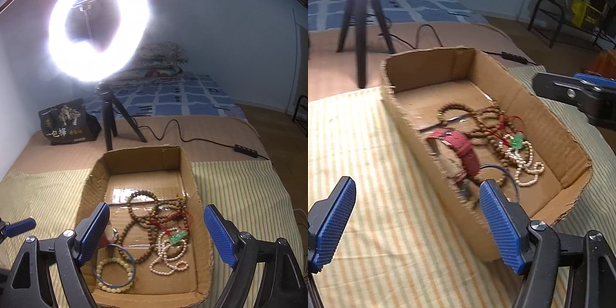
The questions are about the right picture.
So is pixel column 402, row 231 further from the camera than 14 inches, would you say? (Y/N)
N

How far does the tripod at column 358, row 19 lie from the point of view of this shot? [inches]
9.6 inches

Checking: how far is pixel column 464, row 226 from my camera right now? [inches]
7.7 inches

Please report the distance between the lens and the beads at column 489, row 128. [inches]
11.5 inches

So how far away from us is pixel column 355, row 226 in this picture? [inches]
7.1 inches

I'd like the distance from the camera to pixel column 350, row 294. [inches]
5.6 inches

Is the distance from the camera to pixel column 458, row 115 smaller than the distance from the camera to pixel column 408, row 244? (Y/N)
N

